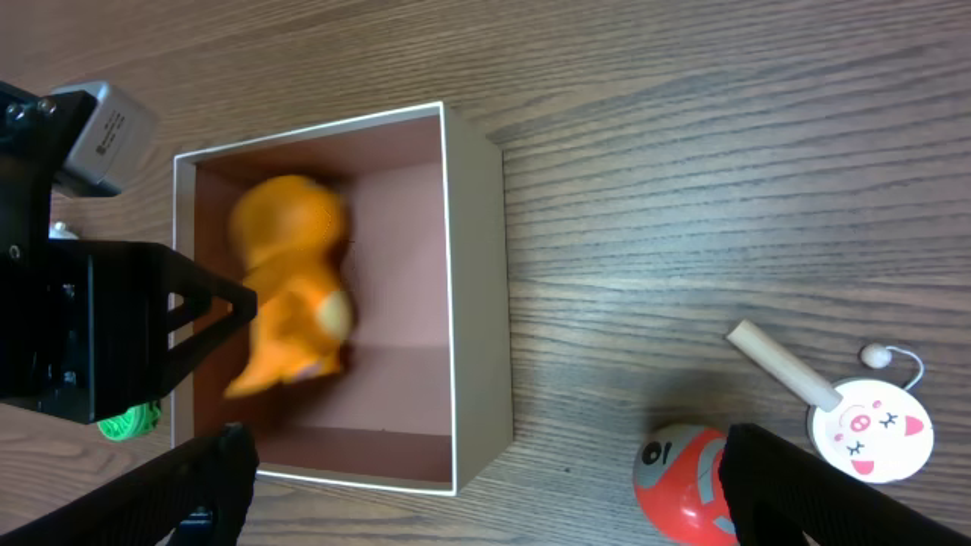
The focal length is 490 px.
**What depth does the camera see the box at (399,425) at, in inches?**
13.5 inches

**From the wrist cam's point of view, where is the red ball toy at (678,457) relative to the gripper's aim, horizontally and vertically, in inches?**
3.7 inches to the right and 4.1 inches down

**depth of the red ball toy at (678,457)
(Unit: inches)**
9.1 inches

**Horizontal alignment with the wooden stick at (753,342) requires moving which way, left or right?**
right

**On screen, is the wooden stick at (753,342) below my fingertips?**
no

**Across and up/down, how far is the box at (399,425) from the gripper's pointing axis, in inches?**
2.3 inches to the left and 6.6 inches down

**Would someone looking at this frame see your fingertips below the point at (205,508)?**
no

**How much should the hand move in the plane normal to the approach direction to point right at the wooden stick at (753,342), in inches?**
5.5 inches to the right and 2.7 inches down

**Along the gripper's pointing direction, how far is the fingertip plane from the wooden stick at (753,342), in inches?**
5.7 inches

